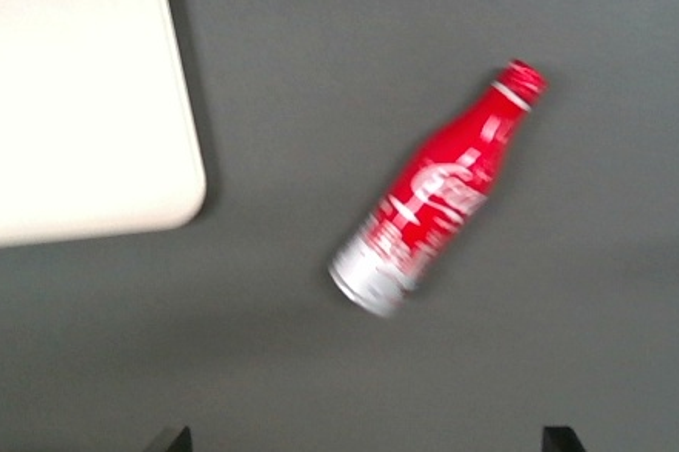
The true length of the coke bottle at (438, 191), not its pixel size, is 189 mm.
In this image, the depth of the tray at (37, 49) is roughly 395 mm.
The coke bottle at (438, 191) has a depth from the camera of 372 mm.
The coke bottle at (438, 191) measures 54 mm across.
